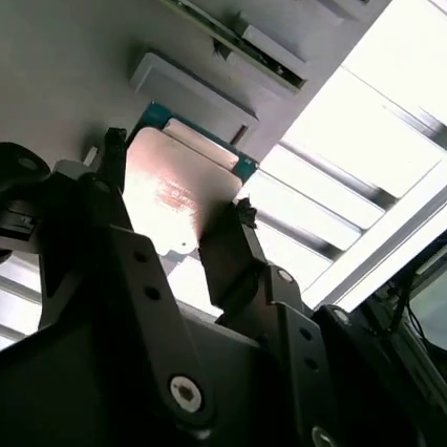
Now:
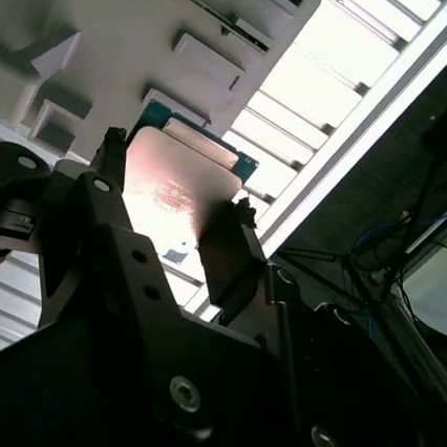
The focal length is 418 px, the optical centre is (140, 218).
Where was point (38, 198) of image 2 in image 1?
on the gripper
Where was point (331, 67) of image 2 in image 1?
[400, 106]
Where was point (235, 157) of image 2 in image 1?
moved
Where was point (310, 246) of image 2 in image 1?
hidden
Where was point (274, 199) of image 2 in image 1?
hidden
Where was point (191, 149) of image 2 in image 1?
moved
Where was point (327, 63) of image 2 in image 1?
[395, 99]
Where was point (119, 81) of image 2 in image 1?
[38, 132]
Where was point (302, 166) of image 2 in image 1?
[340, 252]
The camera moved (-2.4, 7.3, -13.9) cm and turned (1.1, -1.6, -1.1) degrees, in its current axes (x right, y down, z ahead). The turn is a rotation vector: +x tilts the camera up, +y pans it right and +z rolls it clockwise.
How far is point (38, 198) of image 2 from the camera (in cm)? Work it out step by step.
Match in image 1: it moves with the camera, so can't triangulate
Estimated depth: about 10.5 cm
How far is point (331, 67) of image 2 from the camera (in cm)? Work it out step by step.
Match in image 1: (400, 106)
Lens distortion: small
Without the rotation = (400, 106) rotated by (-1.1, 1.6, 1.1) degrees = (417, 118)
Disparity in x = 417 - 331 = 86 px
Pixels from centre = 417 - 140 = 277 px
Depth = (focal length * move right - pixels from centre * move ahead) / disparity = (418 * (-2.4) - 277 * (-13.9)) / 86 = (-1003.2 - (-3850.3)) / 86 = 2847.1 / 86 = 33.1 cm
